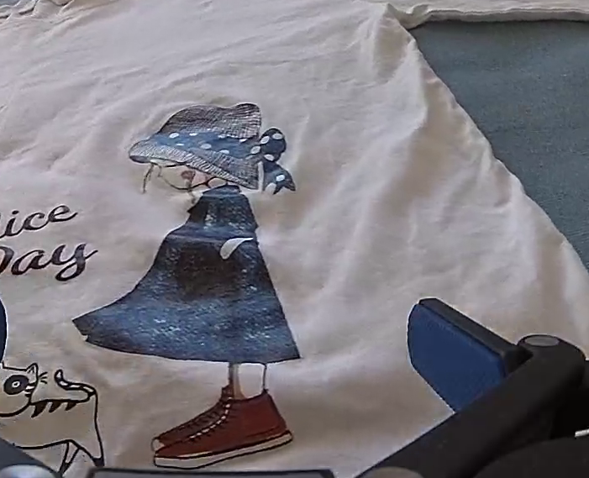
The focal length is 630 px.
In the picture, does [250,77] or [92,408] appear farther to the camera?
[250,77]

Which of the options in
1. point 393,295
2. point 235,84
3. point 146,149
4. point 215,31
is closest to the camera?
point 393,295

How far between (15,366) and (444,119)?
20.1 centimetres

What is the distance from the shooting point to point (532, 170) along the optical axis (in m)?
0.25

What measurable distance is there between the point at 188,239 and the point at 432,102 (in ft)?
0.42

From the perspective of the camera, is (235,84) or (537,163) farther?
(235,84)

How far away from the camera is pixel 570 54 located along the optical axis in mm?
306

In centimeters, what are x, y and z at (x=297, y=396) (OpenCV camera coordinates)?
(0.1, 4.7, 18.2)

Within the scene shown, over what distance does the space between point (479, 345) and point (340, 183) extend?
0.492ft

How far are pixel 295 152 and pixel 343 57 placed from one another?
0.282ft

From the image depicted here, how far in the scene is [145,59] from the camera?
1.173ft

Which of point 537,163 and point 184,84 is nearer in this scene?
point 537,163

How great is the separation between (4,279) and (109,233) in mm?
46

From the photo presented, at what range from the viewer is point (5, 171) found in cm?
28.4

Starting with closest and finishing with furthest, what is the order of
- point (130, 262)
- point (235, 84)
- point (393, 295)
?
point (393, 295), point (130, 262), point (235, 84)

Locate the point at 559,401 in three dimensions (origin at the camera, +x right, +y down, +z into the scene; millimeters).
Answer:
(38, 24, 83)

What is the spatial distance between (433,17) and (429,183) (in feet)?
0.48

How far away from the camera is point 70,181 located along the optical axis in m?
0.27

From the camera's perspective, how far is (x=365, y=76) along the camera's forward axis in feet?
1.02

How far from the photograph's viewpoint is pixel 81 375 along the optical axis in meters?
0.19

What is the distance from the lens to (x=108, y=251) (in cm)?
23.4

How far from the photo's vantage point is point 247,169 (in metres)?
0.27

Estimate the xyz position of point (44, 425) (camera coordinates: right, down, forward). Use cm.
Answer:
(-7.7, 6.1, 18.2)
